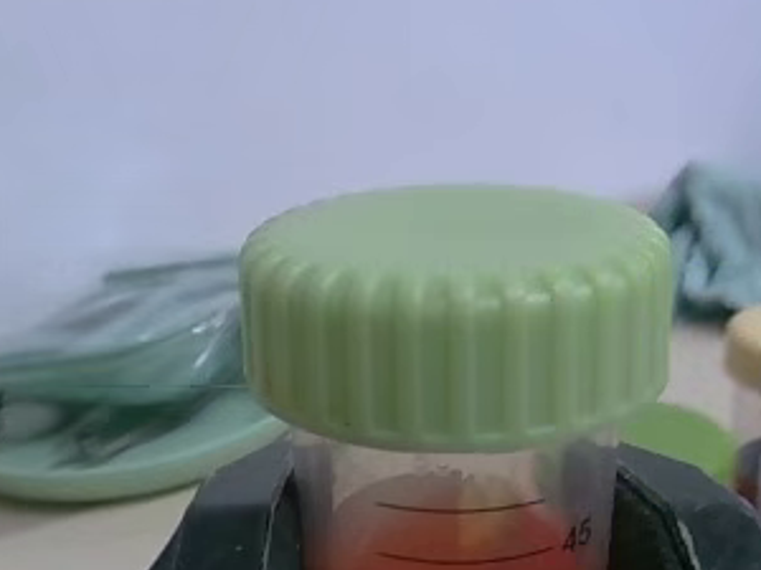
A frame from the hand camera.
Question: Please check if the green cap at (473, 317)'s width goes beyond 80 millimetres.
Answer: No

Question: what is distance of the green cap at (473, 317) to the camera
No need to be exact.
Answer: ~0.07 metres

